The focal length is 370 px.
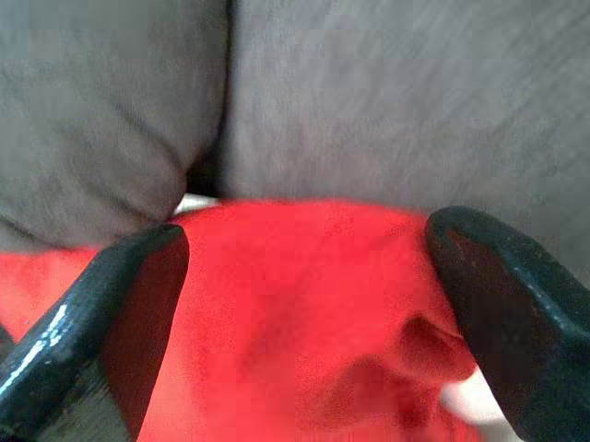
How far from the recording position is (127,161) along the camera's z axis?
14.5 centimetres

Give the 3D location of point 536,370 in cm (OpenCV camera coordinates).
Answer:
(4.3, 2.7, 6.4)

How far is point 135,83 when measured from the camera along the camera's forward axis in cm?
14.0

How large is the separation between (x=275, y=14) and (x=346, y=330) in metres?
0.12

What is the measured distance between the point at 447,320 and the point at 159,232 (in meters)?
0.07

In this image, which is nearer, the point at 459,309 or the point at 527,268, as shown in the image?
the point at 527,268

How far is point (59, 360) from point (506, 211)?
102mm

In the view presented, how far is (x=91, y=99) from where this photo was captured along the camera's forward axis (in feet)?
0.44

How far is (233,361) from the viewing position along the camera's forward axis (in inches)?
4.63

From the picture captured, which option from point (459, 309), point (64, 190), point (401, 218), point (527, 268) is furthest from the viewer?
point (64, 190)

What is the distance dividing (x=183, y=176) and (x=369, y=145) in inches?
3.34

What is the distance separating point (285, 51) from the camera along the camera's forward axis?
14.0cm

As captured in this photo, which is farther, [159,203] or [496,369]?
[159,203]

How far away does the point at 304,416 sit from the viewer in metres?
0.10

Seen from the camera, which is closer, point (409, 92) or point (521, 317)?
point (521, 317)

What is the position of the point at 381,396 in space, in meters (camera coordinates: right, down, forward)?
(0.025, 0.052, 0.105)

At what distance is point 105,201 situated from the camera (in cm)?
14.8

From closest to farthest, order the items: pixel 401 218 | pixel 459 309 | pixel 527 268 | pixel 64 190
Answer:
1. pixel 527 268
2. pixel 459 309
3. pixel 401 218
4. pixel 64 190

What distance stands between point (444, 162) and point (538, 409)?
64mm

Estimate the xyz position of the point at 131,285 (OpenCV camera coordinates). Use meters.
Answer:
(-0.029, 0.013, 0.066)

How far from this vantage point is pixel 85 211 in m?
0.15

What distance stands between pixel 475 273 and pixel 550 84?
0.158ft

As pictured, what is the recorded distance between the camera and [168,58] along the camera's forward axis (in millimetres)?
144
